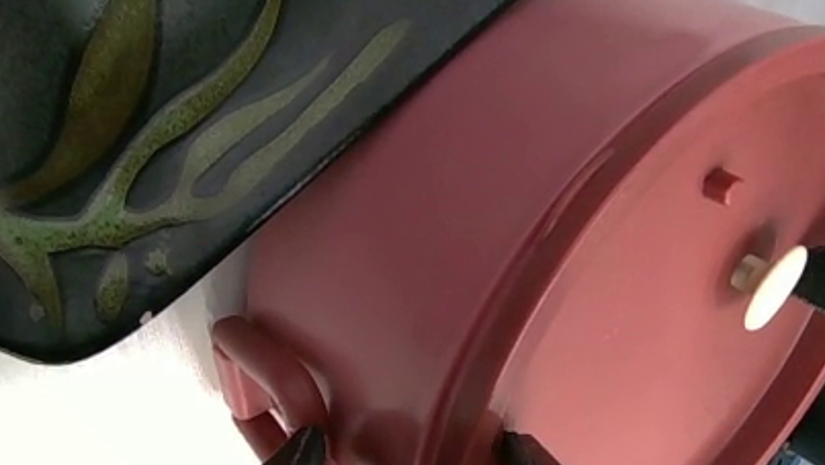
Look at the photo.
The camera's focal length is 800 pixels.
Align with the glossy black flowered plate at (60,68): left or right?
Left
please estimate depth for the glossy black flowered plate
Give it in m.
0.12m
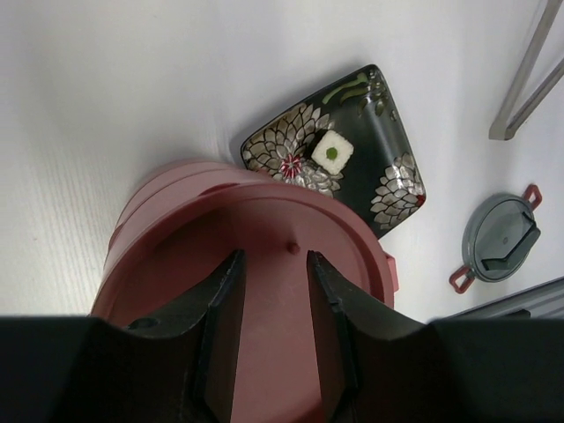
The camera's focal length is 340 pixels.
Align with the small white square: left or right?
Right
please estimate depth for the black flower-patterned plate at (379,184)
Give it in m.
0.43m
